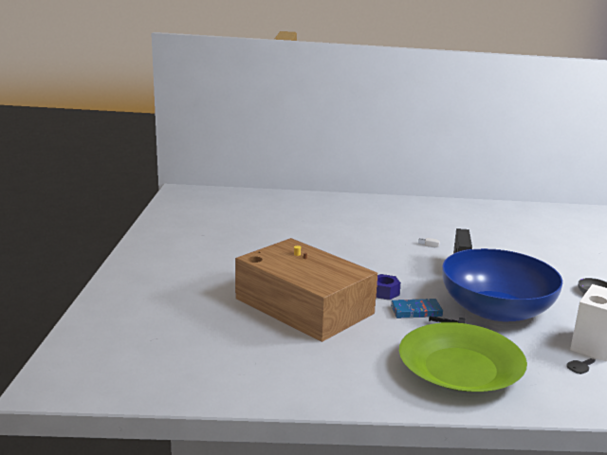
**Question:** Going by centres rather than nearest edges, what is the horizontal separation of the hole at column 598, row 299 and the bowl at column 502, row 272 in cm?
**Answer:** 14.1

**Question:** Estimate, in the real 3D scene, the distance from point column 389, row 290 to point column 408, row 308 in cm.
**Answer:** 4.9

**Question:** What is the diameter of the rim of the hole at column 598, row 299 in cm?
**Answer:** 2.3

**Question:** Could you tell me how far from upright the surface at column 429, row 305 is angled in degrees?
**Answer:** 89

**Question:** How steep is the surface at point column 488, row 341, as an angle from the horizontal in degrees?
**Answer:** 30

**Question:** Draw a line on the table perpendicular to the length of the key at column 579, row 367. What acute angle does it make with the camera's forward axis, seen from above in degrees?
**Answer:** 30

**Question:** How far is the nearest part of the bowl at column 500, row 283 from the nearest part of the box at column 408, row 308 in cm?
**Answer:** 1.9

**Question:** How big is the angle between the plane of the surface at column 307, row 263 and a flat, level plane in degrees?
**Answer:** 0

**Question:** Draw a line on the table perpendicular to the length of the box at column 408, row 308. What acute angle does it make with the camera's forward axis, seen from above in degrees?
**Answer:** 6

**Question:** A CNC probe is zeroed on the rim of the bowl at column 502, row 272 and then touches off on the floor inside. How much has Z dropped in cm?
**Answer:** 5.2

